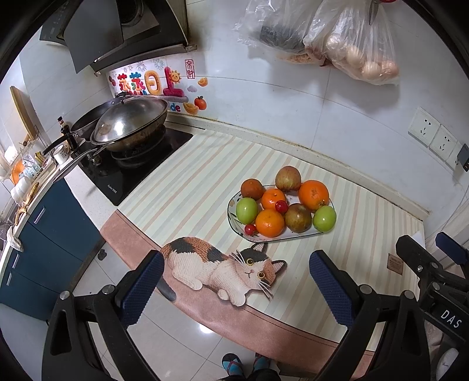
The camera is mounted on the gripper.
<question>In comparison with the plate near (292, 196), is the striped cloth near (184, 197) positioned left or right in the photo?</question>
<answer>Left</answer>
<question>With fingers that open to 3 cm, is the green apple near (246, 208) too wide for the gripper to close around it?</question>
<answer>Yes</answer>
<question>Work out the camera-relative left/right, up/down and forward/back move that takes the green apple near (246, 208) to the spot where the plate near (292, 196) is. A rough figure will do.</question>
<answer>Right 13 cm; up 3 cm; forward 8 cm</answer>
